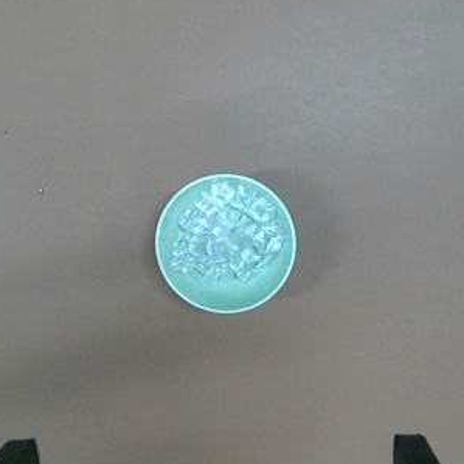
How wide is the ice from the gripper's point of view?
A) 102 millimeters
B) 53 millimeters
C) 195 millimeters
A
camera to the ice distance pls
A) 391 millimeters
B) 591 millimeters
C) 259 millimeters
B
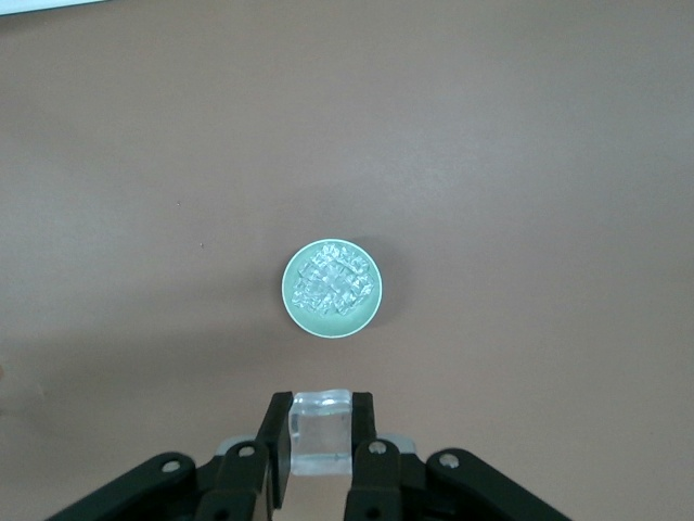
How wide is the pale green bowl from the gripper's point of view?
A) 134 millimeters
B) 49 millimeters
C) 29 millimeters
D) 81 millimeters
A
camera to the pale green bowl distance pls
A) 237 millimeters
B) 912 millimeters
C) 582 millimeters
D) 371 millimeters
C
